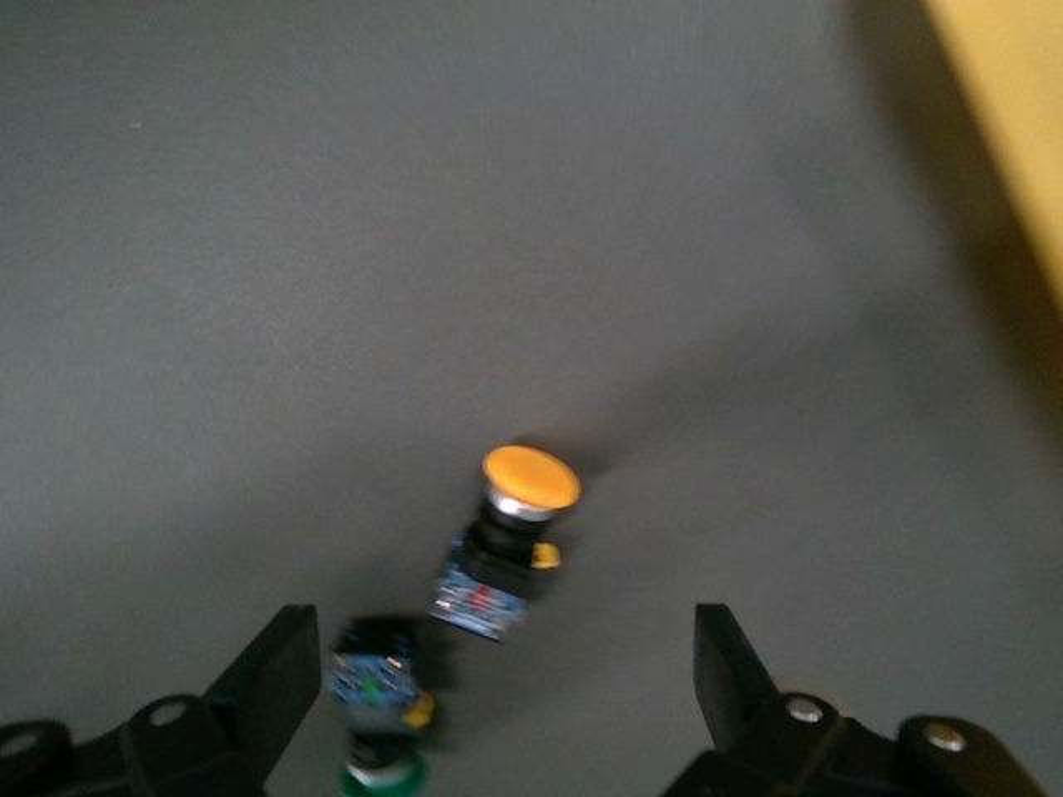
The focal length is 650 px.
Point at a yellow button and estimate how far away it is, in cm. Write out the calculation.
Position in the image: (533, 477)
Edges: (483, 461), (578, 492)
Apparent size = sqrt((578 - 483)**2 + (492 - 461)**2) = 100 px
Actual size ~ 4.0 cm
Depth = focal length * actual size / apparent size = 650 * 4.0 / 100 = 26.0 cm
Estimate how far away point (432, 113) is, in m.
0.240
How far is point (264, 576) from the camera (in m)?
0.293
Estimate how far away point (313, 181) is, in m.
0.247
